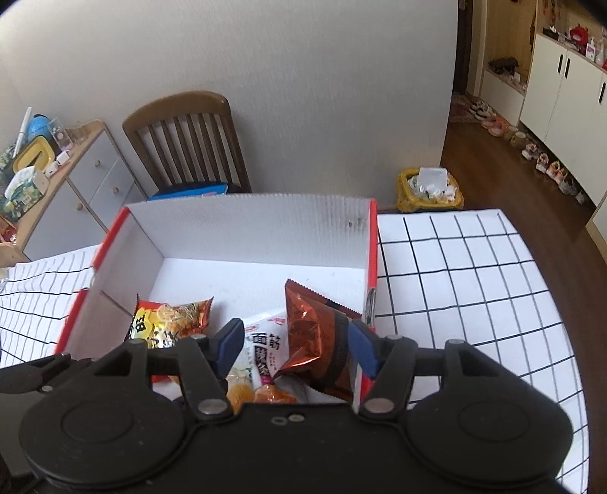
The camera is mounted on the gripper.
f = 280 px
<question>How far back from the lens is the cabinet at (87,179)?</question>
<answer>28.7 inches</answer>
<question>So which is further, the brown foil packet at (315,338) or the yellow bin bag at (429,190)?</question>
<answer>the yellow bin bag</answer>
<question>what depth is the wooden chair at (190,141) at</question>
<answer>36.2 inches</answer>
